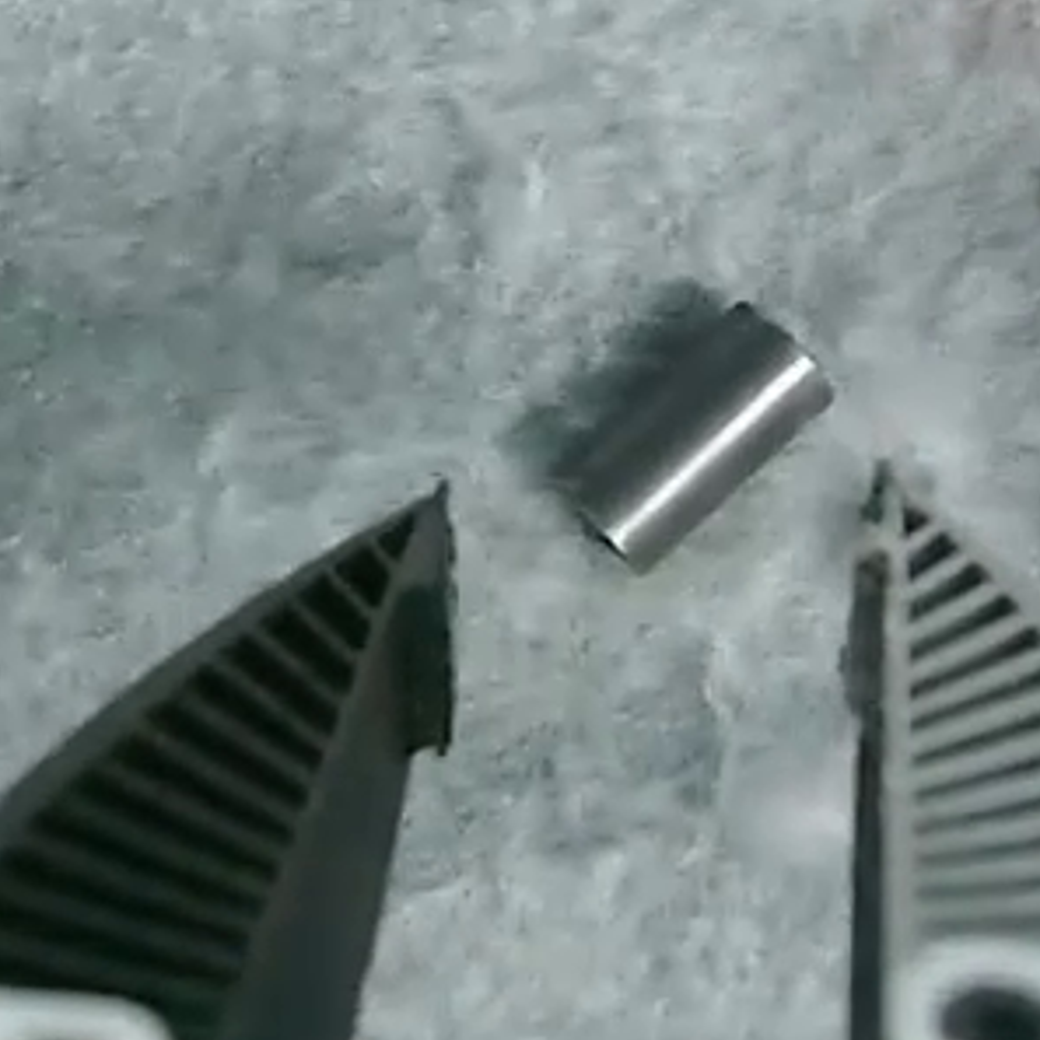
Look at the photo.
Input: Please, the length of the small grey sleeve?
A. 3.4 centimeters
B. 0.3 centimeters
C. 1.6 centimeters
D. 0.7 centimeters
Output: A
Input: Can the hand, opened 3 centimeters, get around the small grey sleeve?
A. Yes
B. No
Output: A
